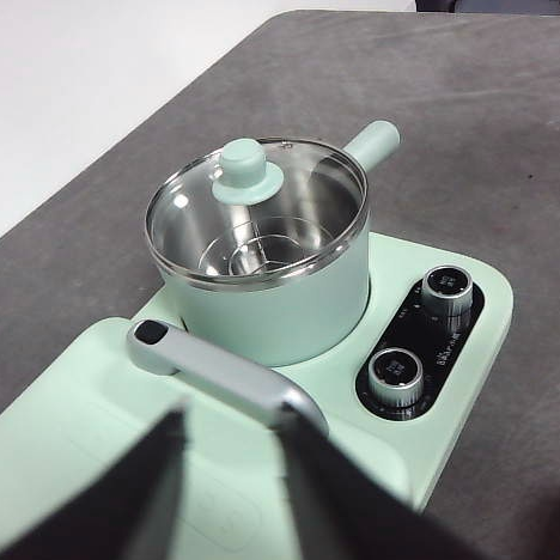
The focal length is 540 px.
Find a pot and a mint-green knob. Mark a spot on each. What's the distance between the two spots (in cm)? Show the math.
Pot: at (256, 227), depth ≈ 44.3 cm
Mint-green knob: at (249, 180), depth ≈ 35.2 cm
Offset across the image ≈ 2.3 cm
Depth offset = 44.3 - 35.2 = 9.1 cm
Distance = sqrt(offset across the image^2 + depth offset^2) = sqrt(2.3^2 + 9.1^2) = 9.4 cm
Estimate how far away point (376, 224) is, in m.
0.552
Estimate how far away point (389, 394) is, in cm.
33.3
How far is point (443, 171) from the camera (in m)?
0.587
